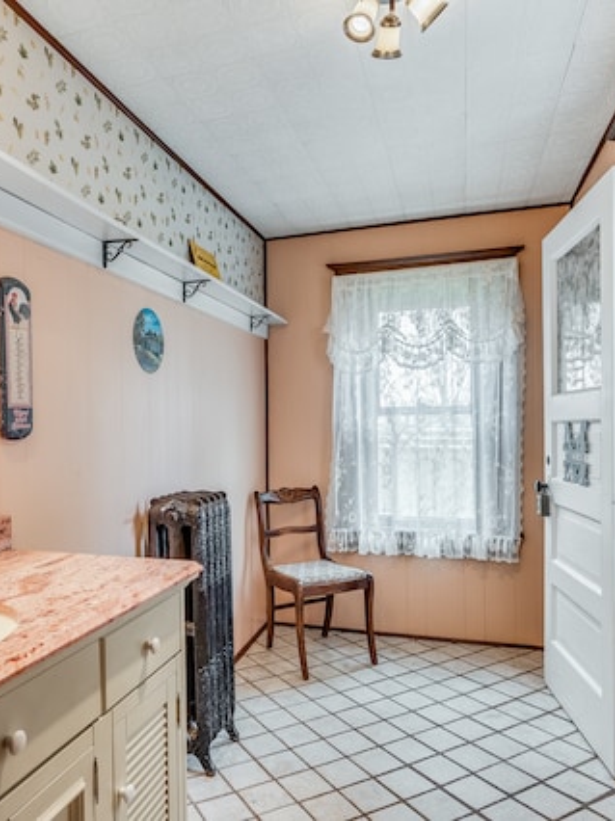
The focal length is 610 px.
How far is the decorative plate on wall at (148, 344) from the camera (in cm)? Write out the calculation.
Endpoints: (146, 307), (150, 374)
Physical size ≈ 26.8 cm
Size in pixels = √((150 − 146)² + (374 − 307)²) = 67 px
Depth = focal length × physical size ÷ size in pixels = 610 × 26.8 ÷ 67 = 244.0 cm
